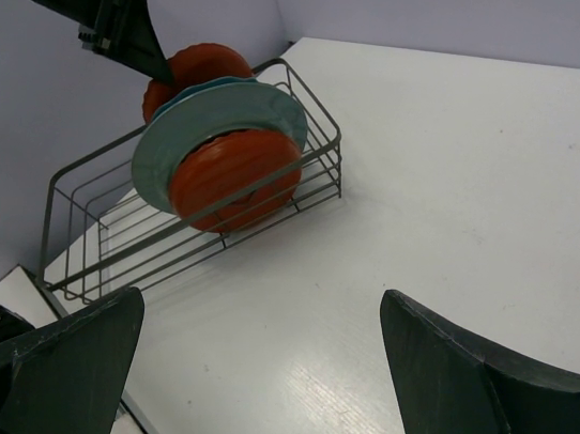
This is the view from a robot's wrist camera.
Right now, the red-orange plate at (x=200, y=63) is 44.9 centimetres from the gripper tips.
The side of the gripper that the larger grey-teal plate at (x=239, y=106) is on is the left.
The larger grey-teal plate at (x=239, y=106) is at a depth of 43.6 centimetres.
